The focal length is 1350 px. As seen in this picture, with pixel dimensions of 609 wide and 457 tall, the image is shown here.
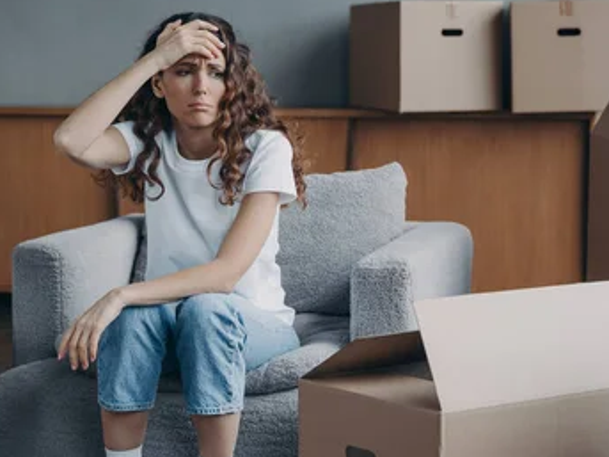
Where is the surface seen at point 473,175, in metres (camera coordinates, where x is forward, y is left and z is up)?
(4.53, -0.56, 0.18)

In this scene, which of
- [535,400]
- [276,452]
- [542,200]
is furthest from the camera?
[542,200]

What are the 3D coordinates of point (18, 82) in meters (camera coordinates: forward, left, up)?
(5.18, 1.08, 0.55)

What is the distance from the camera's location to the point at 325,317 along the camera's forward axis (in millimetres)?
2947

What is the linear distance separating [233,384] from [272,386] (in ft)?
0.51

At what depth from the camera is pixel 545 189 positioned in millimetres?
4485

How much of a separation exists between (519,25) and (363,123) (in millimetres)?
649

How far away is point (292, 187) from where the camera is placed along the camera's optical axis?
251cm

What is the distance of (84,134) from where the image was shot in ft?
8.37

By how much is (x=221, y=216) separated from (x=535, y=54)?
1.99m

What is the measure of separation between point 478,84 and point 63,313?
6.79ft

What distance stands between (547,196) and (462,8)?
69 cm

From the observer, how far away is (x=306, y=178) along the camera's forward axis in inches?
118

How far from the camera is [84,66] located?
510cm

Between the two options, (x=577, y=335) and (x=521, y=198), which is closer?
(x=577, y=335)

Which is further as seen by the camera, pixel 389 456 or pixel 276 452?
pixel 276 452

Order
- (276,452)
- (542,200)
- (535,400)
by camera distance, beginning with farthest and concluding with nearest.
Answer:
1. (542,200)
2. (276,452)
3. (535,400)

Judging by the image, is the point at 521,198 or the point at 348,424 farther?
the point at 521,198

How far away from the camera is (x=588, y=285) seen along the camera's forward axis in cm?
202

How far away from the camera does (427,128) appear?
14.9 feet

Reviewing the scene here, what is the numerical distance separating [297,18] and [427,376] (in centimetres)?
304

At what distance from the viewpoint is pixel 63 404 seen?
2.58 meters

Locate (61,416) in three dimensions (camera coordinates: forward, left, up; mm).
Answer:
(2580, 462, -358)
